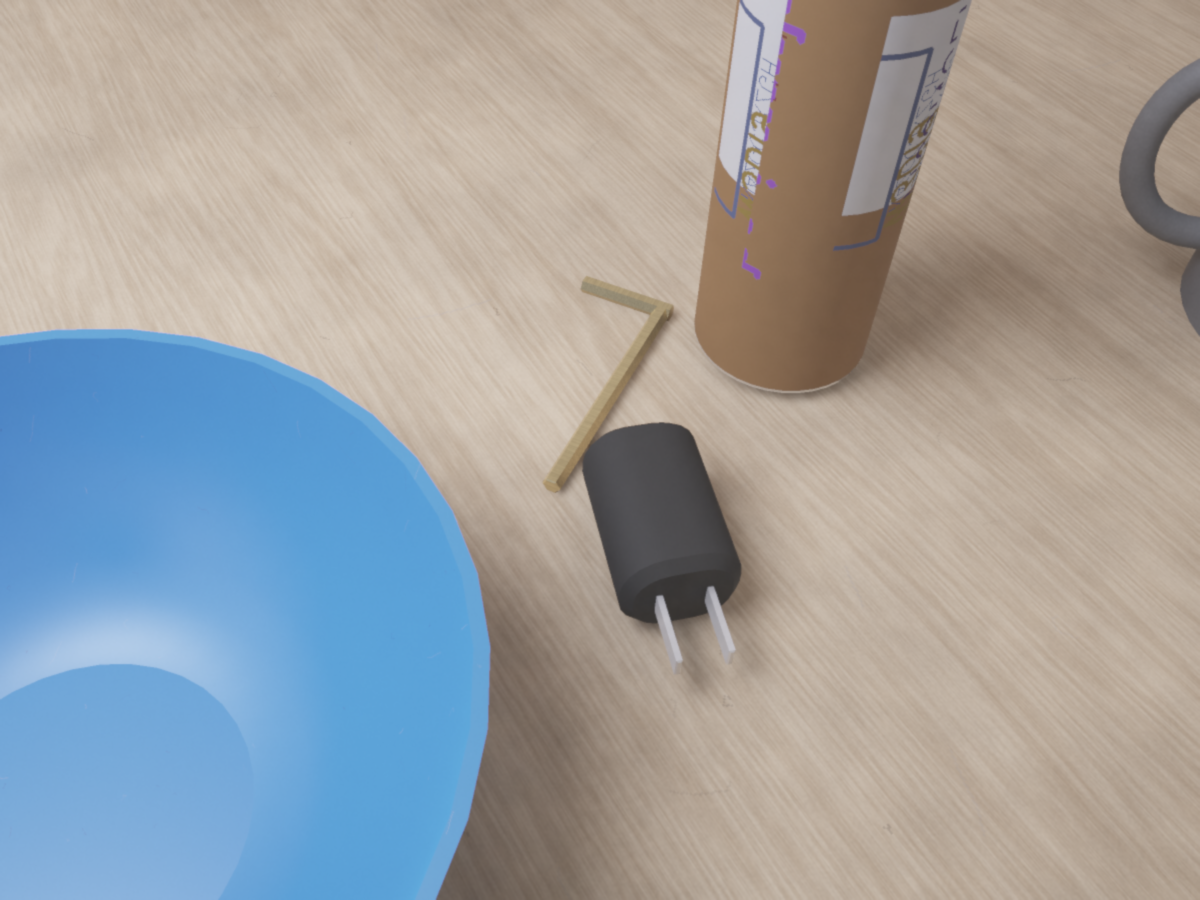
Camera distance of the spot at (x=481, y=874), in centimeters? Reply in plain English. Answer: The estimated depth of the spot at (x=481, y=874) from the camera is 23 cm.
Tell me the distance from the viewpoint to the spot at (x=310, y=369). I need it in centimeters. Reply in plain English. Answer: The photo places the spot at (x=310, y=369) at a depth of 32 cm.
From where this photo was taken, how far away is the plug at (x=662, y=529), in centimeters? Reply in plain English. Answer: The plug at (x=662, y=529) is at a depth of 26 cm.
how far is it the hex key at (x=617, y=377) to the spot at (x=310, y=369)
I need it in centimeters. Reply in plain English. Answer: The hex key at (x=617, y=377) and the spot at (x=310, y=369) sit about 9 cm from each other.
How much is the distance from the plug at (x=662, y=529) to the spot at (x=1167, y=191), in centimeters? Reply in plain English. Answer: Taking depth into account, the plug at (x=662, y=529) and the spot at (x=1167, y=191) are 26 cm apart.
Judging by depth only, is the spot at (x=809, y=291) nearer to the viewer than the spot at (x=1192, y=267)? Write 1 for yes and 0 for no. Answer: 1
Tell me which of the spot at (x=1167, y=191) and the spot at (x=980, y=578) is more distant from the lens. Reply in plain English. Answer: Between the spot at (x=1167, y=191) and the spot at (x=980, y=578), the greater distance from the camera belongs to the spot at (x=1167, y=191).
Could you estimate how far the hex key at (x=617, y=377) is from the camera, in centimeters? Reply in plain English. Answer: The hex key at (x=617, y=377) sits 32 cm from the camera.
